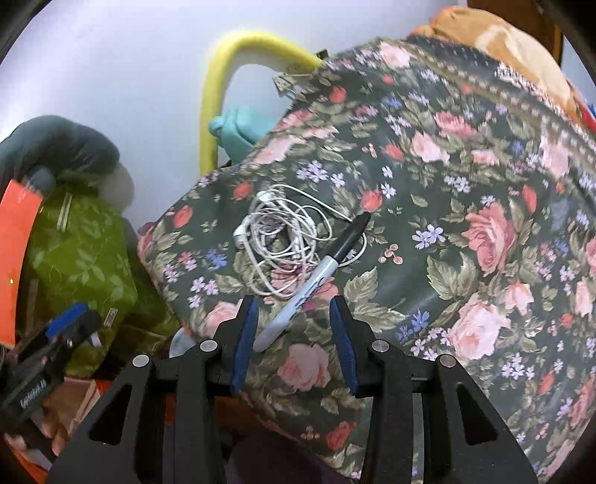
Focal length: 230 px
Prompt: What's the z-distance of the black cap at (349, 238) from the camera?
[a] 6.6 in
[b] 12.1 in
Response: a

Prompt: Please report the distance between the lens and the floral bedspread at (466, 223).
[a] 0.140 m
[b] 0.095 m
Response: a

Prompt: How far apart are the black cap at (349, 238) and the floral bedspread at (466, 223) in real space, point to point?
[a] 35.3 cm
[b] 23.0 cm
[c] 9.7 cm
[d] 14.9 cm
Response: c

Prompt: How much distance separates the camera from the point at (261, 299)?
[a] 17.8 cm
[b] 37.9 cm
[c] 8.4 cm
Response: a

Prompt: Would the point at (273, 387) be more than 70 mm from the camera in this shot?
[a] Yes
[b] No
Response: a

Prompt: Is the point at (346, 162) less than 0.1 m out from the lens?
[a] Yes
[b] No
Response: b

